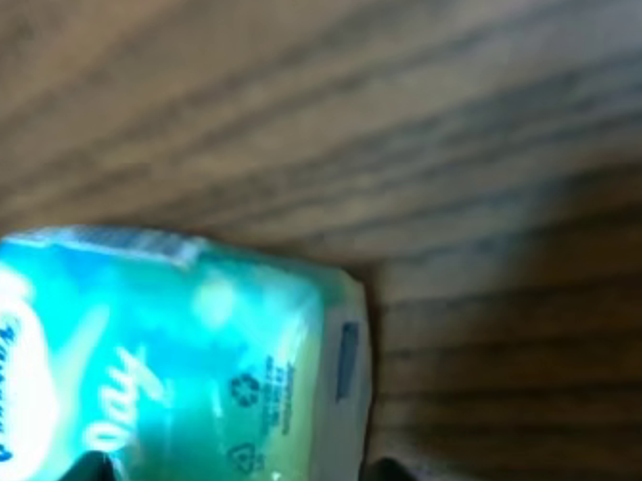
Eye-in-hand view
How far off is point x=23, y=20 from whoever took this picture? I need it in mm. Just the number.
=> 141
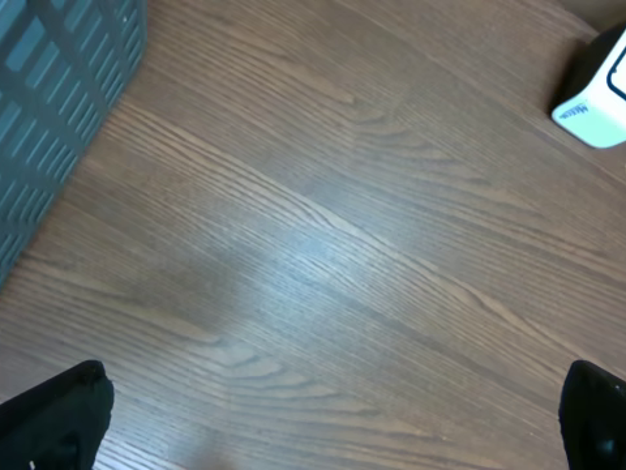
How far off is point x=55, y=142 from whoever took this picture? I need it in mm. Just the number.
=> 283
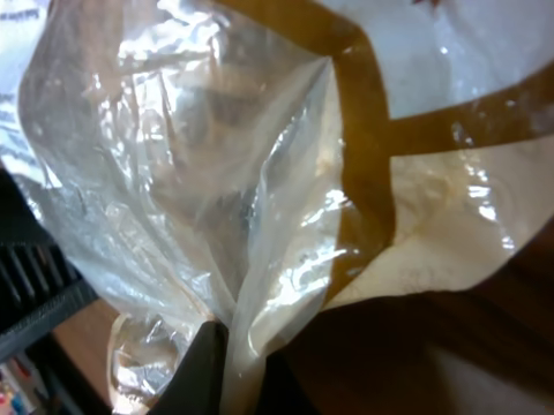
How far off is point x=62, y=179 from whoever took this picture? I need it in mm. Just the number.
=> 123
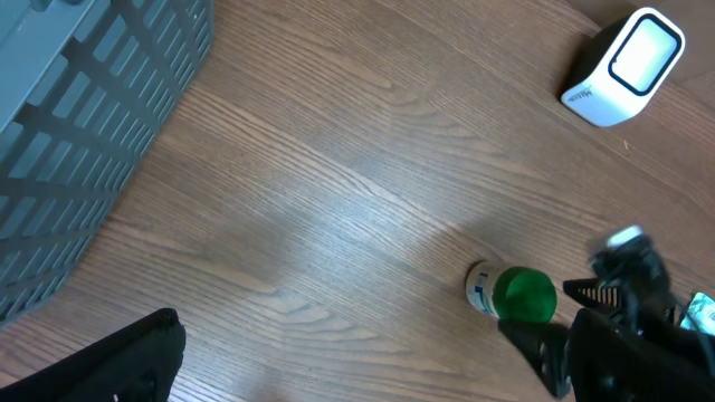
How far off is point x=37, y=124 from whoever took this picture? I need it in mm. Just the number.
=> 171
